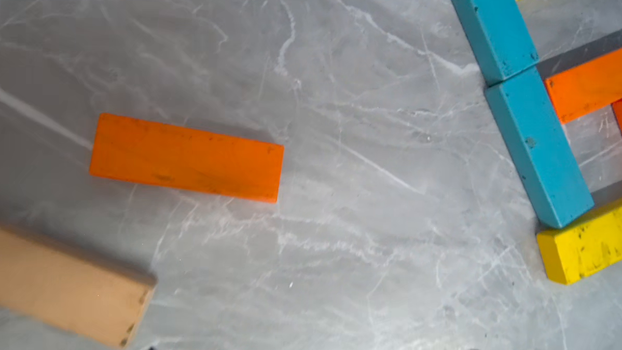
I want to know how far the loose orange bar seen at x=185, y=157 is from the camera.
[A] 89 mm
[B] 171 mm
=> B
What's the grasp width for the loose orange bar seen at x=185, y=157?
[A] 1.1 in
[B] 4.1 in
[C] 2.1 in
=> A
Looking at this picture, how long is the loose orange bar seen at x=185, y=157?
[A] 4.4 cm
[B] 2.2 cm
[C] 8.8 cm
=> C
